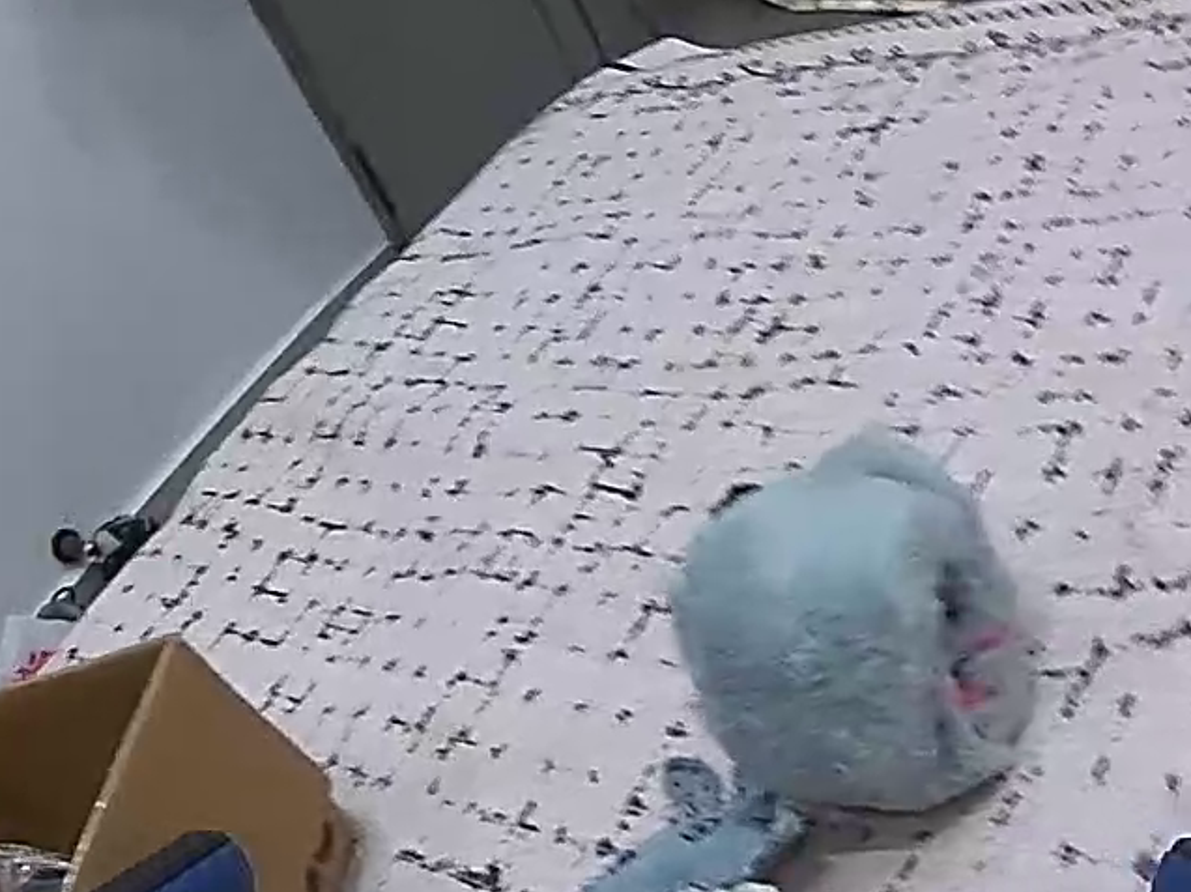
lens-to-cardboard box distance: 44.2 cm
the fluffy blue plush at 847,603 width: 8.5 cm
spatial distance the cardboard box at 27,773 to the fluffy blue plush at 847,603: 30.7 cm
